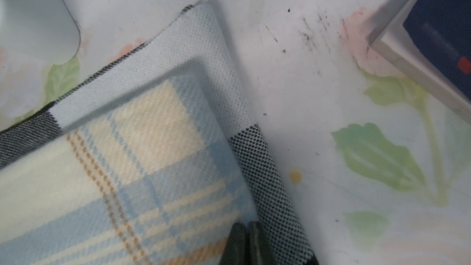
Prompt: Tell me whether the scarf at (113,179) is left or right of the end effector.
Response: left

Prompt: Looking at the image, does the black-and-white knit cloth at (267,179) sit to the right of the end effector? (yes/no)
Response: yes

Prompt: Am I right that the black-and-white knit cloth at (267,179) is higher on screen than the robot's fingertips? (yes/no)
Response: yes

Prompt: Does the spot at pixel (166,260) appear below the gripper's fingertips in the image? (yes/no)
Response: yes

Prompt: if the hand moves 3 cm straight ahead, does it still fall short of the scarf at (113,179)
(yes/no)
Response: no

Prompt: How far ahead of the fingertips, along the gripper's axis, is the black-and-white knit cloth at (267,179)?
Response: 2 cm

